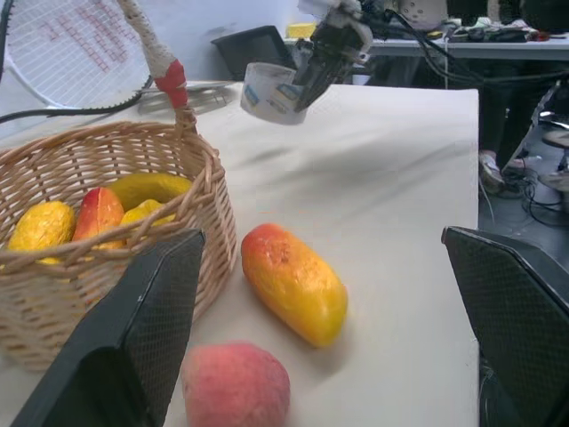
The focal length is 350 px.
Q1. Depth-wise, which is further back, the spot at pixel x=498, y=338 or the spot at pixel x=218, y=256? Use a full sentence.
A1. Measured from the camera, the farther of the spot at pixel x=498, y=338 and the spot at pixel x=218, y=256 is the spot at pixel x=218, y=256.

Q2. In the actual world, the spot at pixel x=498, y=338 is how far from the spot at pixel x=93, y=75 in mm? Use a full sentence.
A2. The distance separating the spot at pixel x=498, y=338 and the spot at pixel x=93, y=75 is roughly 897 mm.

Q3. Depth reading at the spot at pixel x=93, y=75 in mm? Use a full sentence.
A3. The estimated depth of the spot at pixel x=93, y=75 from the camera is 770 mm.

Q4. Could you estimate how much farther the spot at pixel x=229, y=292 is from the camera than the spot at pixel x=53, y=293 in mm? Use a full sentence.
A4. From the viewpoint, the spot at pixel x=229, y=292 is farther than the spot at pixel x=53, y=293 by approximately 90 mm.

Q5. How far is the spot at pixel x=497, y=366 to the spot at pixel x=218, y=256 in mm? Use a full sentence.
A5. The direct distance between the spot at pixel x=497, y=366 and the spot at pixel x=218, y=256 works out to 210 mm.

Q6. Find the real distance, not the image one, between the spot at pixel x=229, y=292 and the spot at pixel x=524, y=326. (Unit: mm) Use a full sentence.
A6. The spot at pixel x=229, y=292 and the spot at pixel x=524, y=326 sit about 241 mm from each other.

Q7. Give the depth of the spot at pixel x=524, y=326 relative to the camera. (Unit: mm) Tell me briefly.
A7. The depth of the spot at pixel x=524, y=326 is 67 mm.

Q8. Quick one: depth of the spot at pixel x=497, y=366 in mm? Use a full sentence.
A8. The spot at pixel x=497, y=366 lies at roughly 76 mm from the camera.

